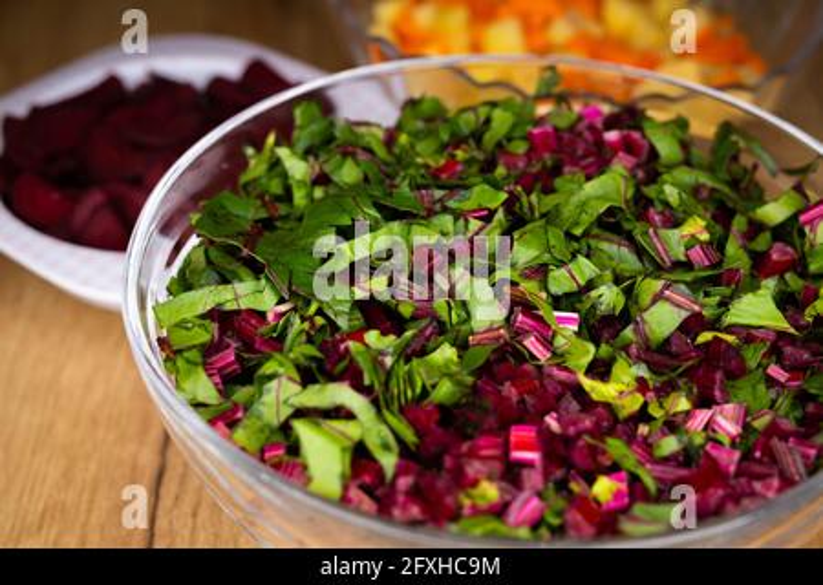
* **the sliced red beet at (61, 127) depth estimate (centimetres):** 82.8
* **closer to camera (the spot at pixel (620, 434) vs the beet slice at (112, 158)):** spot at pixel (620, 434)
* **the beet slice at (112, 158) / the dark red beet slice at (41, 203) distance (centimetres):** 4.6
* **measured depth of the spot at pixel (626, 448) (centimetres):** 59.4
* **distance from camera to the dark red beet slice at (41, 203) (centimetres):** 78.9
* **lens-to-spot at pixel (355, 284) distance (centimetres):** 63.4
